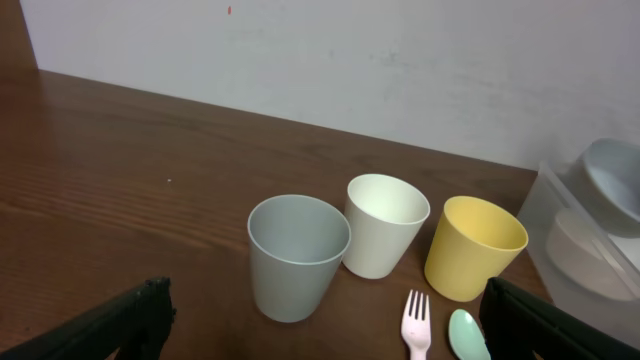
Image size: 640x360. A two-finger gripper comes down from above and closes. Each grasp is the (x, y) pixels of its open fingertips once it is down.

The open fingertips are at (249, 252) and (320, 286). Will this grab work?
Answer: No

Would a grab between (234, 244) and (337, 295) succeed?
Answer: Yes

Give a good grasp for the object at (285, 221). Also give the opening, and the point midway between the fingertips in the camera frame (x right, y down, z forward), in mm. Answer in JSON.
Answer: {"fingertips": [[238, 243], [350, 264]], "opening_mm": 90, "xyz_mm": [-22, 58, 257]}

